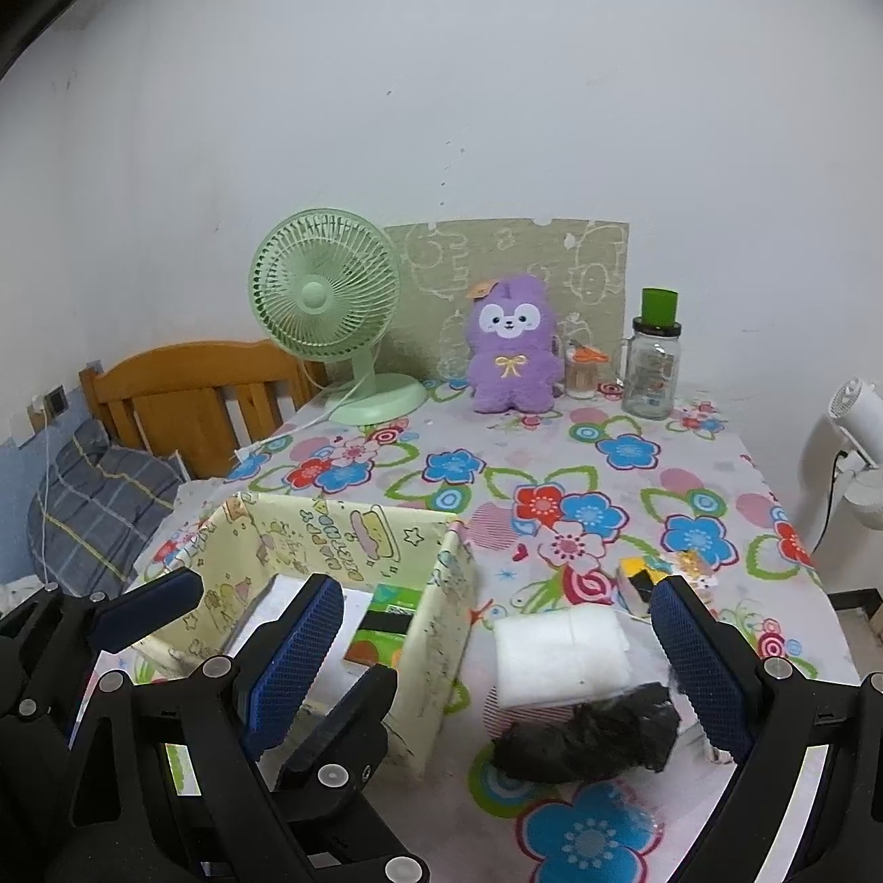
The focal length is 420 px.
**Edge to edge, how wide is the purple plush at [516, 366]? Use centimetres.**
12.2

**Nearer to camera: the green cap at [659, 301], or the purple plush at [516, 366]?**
green cap

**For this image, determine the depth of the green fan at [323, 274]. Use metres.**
0.448

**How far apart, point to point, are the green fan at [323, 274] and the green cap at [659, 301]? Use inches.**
17.2

